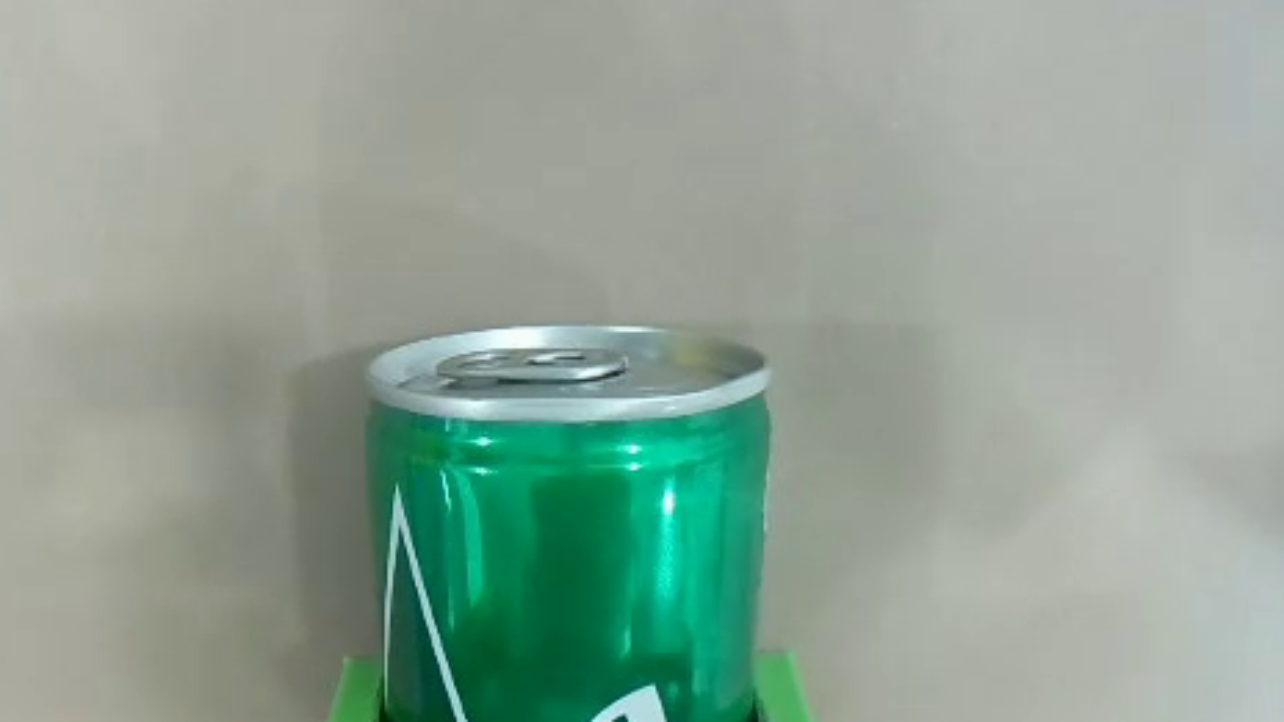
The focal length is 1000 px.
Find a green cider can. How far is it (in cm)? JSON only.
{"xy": [568, 477], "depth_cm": 10.6}
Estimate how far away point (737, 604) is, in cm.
11.7
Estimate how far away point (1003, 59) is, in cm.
13.8
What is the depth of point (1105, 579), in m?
0.159
